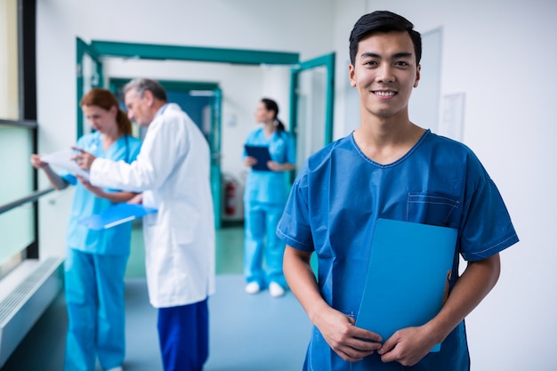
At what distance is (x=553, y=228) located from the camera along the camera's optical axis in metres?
1.51

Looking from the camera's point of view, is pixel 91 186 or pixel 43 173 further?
pixel 43 173

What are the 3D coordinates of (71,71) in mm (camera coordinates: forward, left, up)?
(3141, 1464, 806)

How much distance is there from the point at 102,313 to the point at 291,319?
1.16 meters

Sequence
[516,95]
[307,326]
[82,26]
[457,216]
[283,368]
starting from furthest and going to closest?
[82,26] → [307,326] → [283,368] → [516,95] → [457,216]

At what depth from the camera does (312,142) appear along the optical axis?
154 inches

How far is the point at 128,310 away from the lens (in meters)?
2.81

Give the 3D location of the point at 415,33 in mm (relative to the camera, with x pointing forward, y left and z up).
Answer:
(835, -257, 286)

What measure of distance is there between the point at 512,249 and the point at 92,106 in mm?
1804

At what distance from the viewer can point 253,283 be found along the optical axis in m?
3.23

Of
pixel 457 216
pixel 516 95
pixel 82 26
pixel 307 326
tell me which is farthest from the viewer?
pixel 82 26

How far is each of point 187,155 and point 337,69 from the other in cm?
217

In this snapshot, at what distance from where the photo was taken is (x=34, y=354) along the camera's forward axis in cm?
222

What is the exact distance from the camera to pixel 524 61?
162 cm

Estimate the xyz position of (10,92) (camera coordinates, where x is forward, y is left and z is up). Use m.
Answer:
(2.78, 1.68, 0.58)

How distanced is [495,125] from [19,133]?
272cm

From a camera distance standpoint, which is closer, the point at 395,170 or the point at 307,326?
the point at 395,170

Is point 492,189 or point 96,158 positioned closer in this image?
point 492,189

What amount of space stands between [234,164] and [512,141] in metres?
4.30

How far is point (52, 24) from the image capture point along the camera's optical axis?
10.1ft

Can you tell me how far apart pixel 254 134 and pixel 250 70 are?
7.71 feet

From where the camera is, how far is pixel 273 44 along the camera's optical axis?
3.49 metres

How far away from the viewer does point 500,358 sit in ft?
5.75
